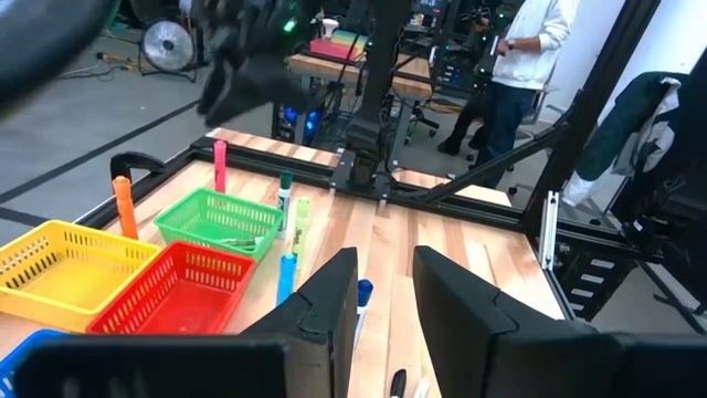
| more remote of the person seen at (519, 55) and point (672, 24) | point (672, 24) |
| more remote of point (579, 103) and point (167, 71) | point (167, 71) |
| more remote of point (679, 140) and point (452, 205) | point (679, 140) |
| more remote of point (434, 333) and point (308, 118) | point (308, 118) |
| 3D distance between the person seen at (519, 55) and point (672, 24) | 1.3 m |
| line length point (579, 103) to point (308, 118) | 1.7 m |
